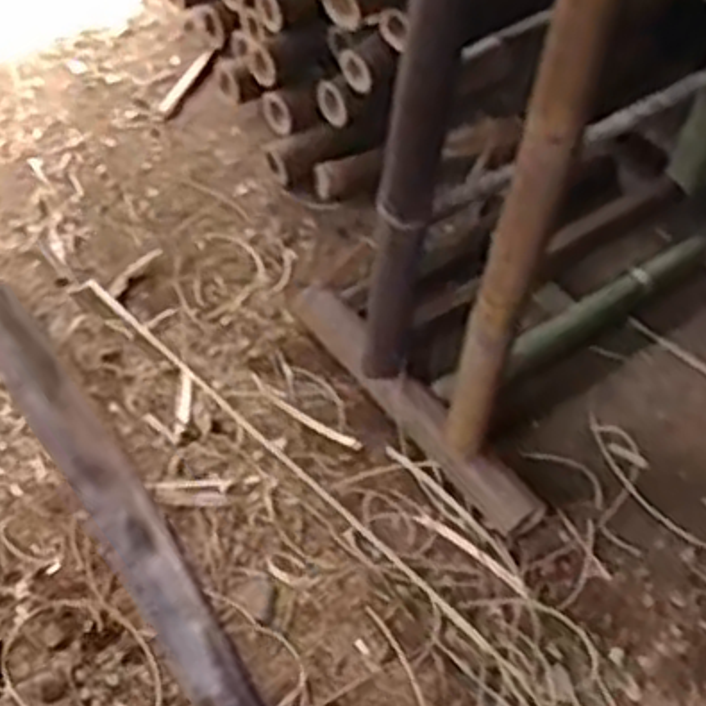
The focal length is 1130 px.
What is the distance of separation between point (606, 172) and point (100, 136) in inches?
34.62

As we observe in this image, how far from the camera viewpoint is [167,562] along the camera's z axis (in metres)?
0.405

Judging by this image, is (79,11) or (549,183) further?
(79,11)

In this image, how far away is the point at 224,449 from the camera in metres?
1.666

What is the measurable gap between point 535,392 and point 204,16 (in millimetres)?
905

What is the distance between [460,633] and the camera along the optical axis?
1538 mm

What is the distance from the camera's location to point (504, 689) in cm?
150.6

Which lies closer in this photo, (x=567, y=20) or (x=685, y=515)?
(x=567, y=20)

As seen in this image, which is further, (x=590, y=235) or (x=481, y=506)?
(x=590, y=235)

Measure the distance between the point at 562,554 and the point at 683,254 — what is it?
1.823 ft

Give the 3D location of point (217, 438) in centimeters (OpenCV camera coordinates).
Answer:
(-20.3, 12.8, 167.3)

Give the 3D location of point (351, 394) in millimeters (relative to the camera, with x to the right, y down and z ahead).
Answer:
(-4, 63, 1736)

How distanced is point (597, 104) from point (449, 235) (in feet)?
2.018

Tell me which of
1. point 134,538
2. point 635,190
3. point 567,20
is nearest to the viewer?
point 134,538

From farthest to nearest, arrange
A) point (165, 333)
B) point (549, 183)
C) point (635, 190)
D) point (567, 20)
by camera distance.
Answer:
point (635, 190) > point (165, 333) > point (549, 183) > point (567, 20)

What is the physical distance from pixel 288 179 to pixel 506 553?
0.739 metres

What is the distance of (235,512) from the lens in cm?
161.2

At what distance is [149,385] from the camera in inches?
67.38

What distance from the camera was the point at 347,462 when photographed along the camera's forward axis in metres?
1.686

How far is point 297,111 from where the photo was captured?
6.309 ft

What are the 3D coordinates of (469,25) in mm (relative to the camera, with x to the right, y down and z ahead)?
(121, -347, 1239)

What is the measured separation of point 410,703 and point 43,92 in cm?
126.2

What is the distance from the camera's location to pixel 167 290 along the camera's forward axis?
1811 millimetres
